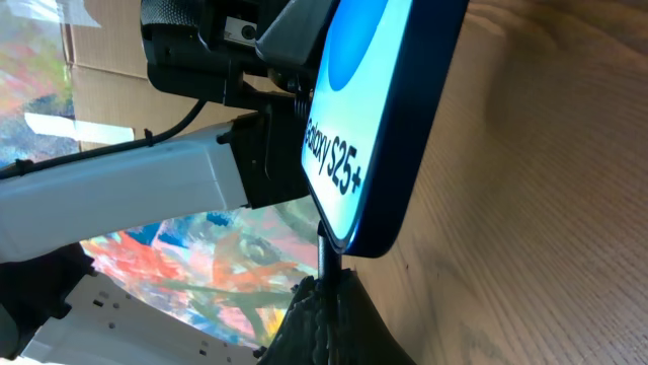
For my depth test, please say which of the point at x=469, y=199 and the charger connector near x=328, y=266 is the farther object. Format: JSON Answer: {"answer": "point at x=469, y=199"}
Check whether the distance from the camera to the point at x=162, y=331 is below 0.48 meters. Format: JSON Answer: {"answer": true}
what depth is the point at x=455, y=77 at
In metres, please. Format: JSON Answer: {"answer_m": 0.344}
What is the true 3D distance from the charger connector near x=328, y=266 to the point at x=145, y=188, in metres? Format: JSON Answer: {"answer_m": 0.176}
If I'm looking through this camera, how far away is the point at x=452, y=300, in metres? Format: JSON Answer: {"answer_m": 0.289}
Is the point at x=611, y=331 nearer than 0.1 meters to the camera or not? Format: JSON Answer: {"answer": false}
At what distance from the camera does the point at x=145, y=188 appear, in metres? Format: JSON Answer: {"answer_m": 0.218}
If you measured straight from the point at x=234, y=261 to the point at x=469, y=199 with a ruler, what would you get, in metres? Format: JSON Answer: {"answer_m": 0.867}
